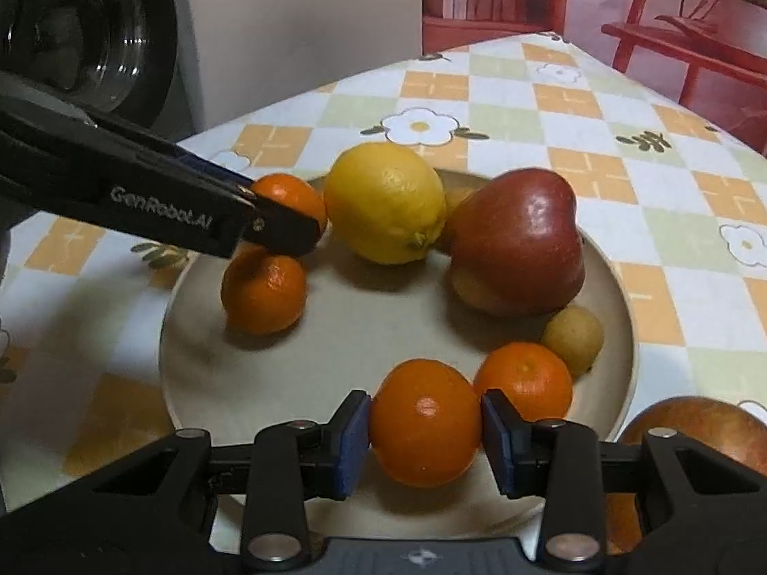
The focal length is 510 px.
Q: If a divider were set up midway between the yellow lemon and the small yellow fruit near <574, 335>, which compartment would the small yellow fruit near <574, 335> end up in, from the camera's view: right or left?
A: right
Q: Copying the photo's arrangement of the small yellow fruit near <574, 335> and the yellow lemon onto a shelf, which side would the yellow lemon occupy, left or right?
A: left
